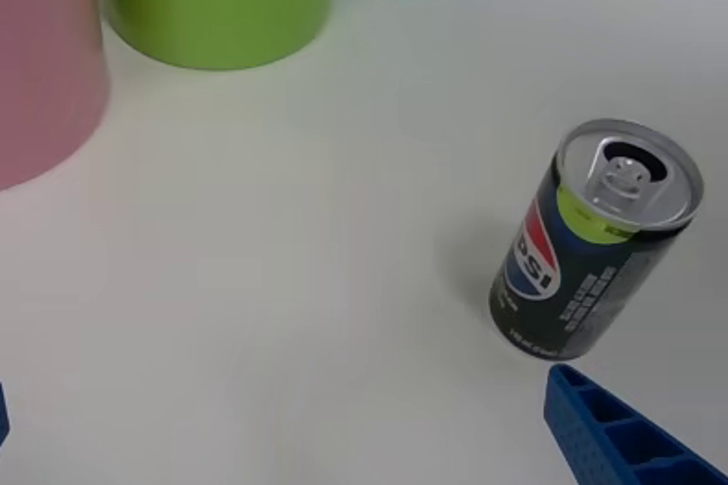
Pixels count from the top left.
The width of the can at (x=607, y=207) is 5 cm.
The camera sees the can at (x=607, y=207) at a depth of 25 cm.
